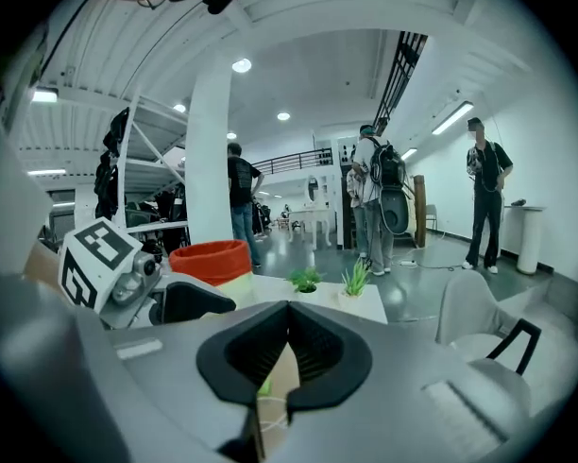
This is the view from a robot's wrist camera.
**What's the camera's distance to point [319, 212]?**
Approximately 265 cm

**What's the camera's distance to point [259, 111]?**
Approximately 482 cm

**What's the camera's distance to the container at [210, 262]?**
Approximately 24 cm

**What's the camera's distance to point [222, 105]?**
Approximately 91 cm

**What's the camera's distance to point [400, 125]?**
Approximately 208 cm

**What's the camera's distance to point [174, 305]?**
Approximately 14 cm

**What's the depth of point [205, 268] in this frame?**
Approximately 24 cm

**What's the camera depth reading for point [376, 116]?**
Approximately 334 cm

